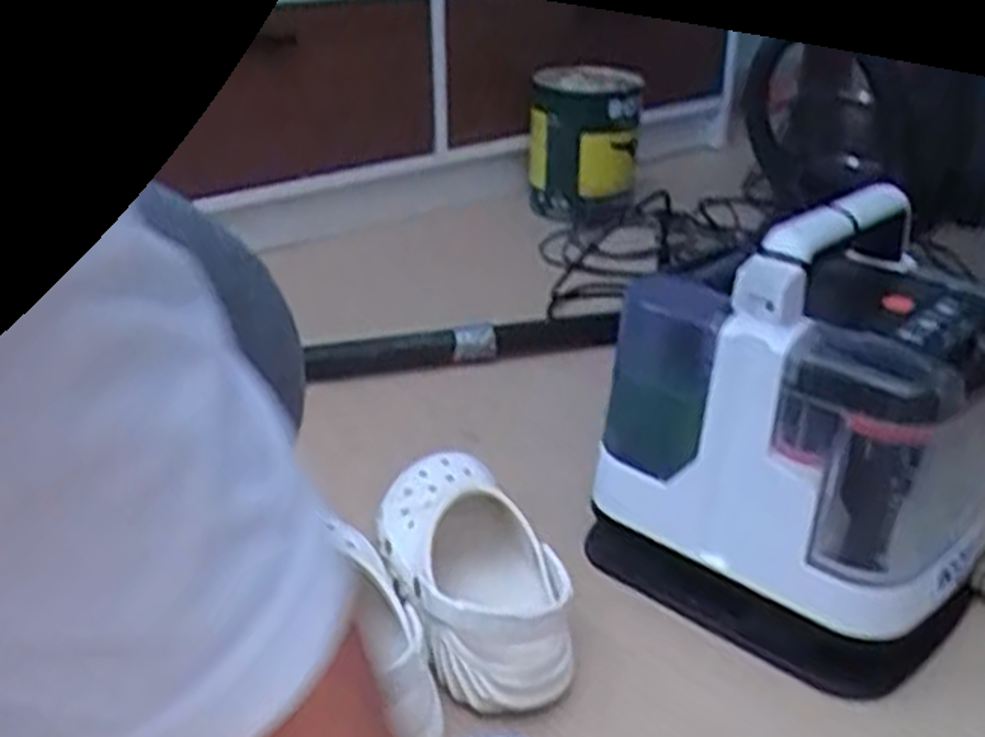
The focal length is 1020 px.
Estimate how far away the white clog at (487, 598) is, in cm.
70.1
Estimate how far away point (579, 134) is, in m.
1.234
